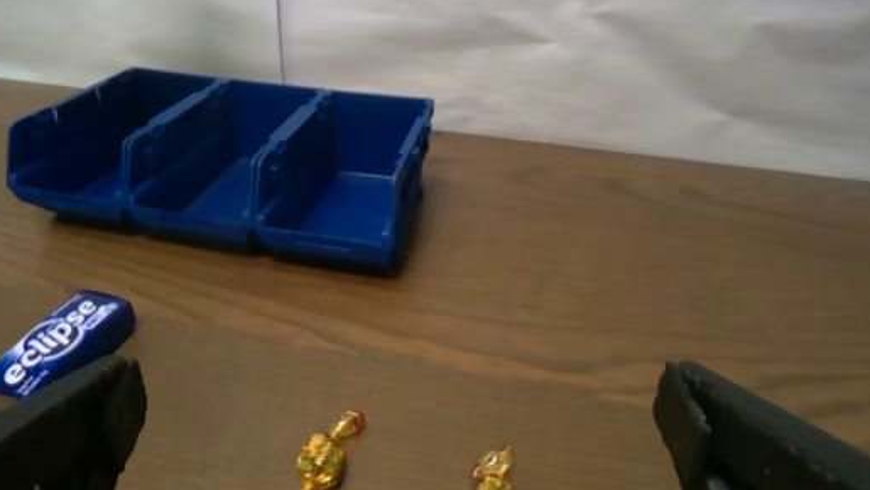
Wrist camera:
Question: distance from fingertips to the blue tray @ column 218, row 161? Answer in a sentence.
Answer: It measures 42.4 centimetres.

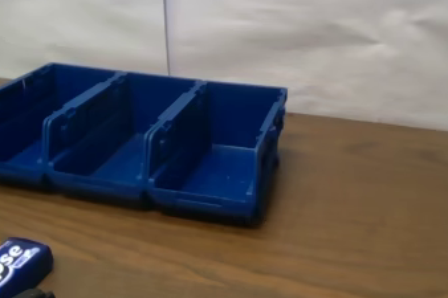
Question: distance from fingertips to the blue candy pack @ column 15, row 268? Answer in a sentence.
Answer: It measures 27.0 centimetres.

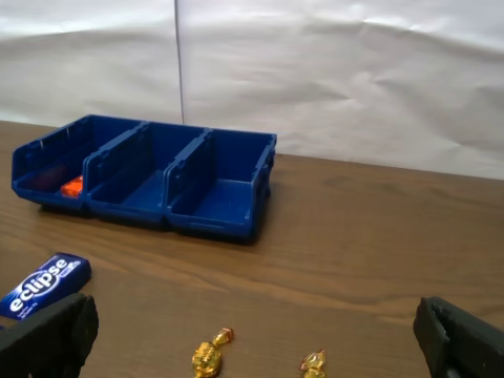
Question: distance from fingertips to the blue tray @ column 173, row 174? Answer in a sentence.
Answer: It measures 29.4 centimetres.

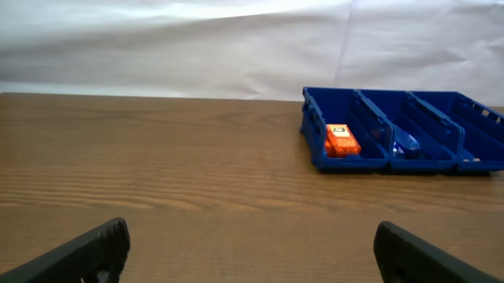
Question: distance from fingertips to the orange pack @ column 342, row 145? Answer in a sentence.
Answer: It measures 31.6 centimetres.

